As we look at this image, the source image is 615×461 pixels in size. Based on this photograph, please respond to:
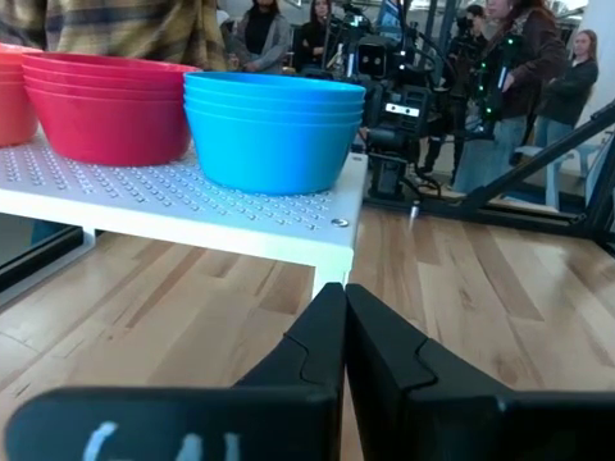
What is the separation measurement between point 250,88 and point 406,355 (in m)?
0.213

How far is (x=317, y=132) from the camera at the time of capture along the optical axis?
26.1 centimetres

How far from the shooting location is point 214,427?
0.035 meters

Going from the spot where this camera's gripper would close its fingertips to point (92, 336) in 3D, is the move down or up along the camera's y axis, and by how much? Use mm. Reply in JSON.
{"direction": "down", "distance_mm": 70}

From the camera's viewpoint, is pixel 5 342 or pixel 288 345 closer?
pixel 288 345

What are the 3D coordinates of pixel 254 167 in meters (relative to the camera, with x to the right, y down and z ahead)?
(-0.034, -0.041, 0.269)

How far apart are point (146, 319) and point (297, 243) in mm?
235

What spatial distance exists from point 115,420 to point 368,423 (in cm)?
5.8

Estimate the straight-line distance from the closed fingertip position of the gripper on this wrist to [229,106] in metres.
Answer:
0.184

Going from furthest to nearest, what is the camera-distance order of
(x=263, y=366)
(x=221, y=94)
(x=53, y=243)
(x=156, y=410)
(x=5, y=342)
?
(x=53, y=243)
(x=5, y=342)
(x=221, y=94)
(x=263, y=366)
(x=156, y=410)

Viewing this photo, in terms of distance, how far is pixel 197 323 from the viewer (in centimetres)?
39.4

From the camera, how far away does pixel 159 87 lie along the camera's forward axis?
276mm

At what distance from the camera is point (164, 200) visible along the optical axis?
0.250m

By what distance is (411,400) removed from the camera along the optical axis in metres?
0.058

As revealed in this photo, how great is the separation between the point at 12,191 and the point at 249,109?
148 millimetres

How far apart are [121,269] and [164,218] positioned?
0.267m

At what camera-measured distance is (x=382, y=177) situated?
731 mm

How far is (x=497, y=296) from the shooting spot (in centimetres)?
50.0

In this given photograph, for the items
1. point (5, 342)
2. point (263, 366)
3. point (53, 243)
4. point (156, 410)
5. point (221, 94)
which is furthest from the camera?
point (53, 243)

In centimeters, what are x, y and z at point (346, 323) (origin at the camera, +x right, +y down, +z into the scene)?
(0.8, 1.9, 8.7)

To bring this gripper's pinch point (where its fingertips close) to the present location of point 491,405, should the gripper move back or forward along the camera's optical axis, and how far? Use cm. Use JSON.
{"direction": "back", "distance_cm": 7.0}

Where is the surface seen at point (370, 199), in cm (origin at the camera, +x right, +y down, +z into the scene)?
(11.6, -5.7, 75.6)

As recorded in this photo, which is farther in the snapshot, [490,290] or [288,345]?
[490,290]

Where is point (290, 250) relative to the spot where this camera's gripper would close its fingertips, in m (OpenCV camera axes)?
(-0.020, -0.010, 0.111)

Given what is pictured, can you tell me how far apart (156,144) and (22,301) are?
0.225 m

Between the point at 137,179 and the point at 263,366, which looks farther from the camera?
the point at 137,179

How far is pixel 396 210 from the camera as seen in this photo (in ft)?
2.471
